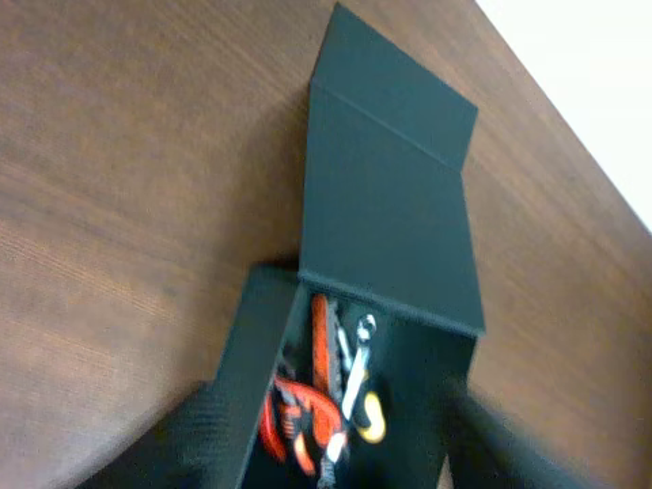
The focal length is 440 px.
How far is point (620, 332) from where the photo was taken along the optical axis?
2.306ft

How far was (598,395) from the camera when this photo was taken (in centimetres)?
67.6

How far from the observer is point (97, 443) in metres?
0.31

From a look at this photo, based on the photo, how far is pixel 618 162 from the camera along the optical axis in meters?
0.62

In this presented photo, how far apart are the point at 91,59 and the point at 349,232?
0.697 feet

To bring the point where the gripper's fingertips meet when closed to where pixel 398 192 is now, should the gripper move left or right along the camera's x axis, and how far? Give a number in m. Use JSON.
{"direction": "right", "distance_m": 0.065}

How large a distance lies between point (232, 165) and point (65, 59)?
0.13 meters

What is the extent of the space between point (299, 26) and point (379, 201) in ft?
0.54

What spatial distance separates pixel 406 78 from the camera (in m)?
0.44

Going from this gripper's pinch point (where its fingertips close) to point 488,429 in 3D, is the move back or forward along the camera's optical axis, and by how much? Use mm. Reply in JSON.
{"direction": "back", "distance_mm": 27}

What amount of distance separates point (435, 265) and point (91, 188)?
0.28m

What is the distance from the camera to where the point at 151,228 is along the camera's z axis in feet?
1.05

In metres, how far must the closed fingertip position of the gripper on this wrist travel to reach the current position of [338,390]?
0.29

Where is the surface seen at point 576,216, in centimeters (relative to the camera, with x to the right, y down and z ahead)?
(35.3, -3.9, 61.4)

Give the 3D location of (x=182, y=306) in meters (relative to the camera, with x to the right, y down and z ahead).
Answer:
(-0.108, 0.047, 0.334)

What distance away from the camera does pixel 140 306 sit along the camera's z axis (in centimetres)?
31.8

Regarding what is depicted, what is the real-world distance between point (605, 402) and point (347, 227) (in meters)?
0.61

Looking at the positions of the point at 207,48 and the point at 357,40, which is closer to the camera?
the point at 207,48

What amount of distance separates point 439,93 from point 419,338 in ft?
0.84

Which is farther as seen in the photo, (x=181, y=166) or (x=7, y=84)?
(x=181, y=166)

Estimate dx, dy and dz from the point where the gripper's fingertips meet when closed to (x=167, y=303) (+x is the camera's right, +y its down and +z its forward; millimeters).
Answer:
(-117, 10, 232)

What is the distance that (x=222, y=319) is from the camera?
35.0 cm

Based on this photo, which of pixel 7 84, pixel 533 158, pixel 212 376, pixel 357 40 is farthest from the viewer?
pixel 533 158

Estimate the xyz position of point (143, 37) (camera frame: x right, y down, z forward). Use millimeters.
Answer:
(-129, -146, 309)

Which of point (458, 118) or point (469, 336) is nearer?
point (469, 336)

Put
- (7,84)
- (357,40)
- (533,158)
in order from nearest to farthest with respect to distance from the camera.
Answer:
(7,84), (357,40), (533,158)

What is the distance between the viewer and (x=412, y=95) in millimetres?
442
